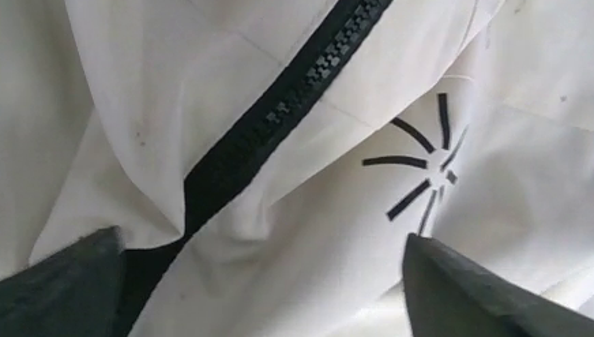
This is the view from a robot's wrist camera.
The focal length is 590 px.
Query: Depth comparison between the spot at pixel (78, 88) and the starburst logo near (418, 164): which is farther?
Result: The starburst logo near (418, 164) sits farther back.
Query: Which lies at a shorter distance from the camera: the spot at pixel (530, 173) or the spot at pixel (145, 332)?
Result: That's the spot at pixel (145, 332).
Query: Distance of the dark zipper near (338, 27) from the lens, in inches?
Result: The camera is 5 in from the dark zipper near (338, 27).
Query: At what distance from the camera does the spot at pixel (248, 254) appear, in inches?
Result: It's about 7 in away.
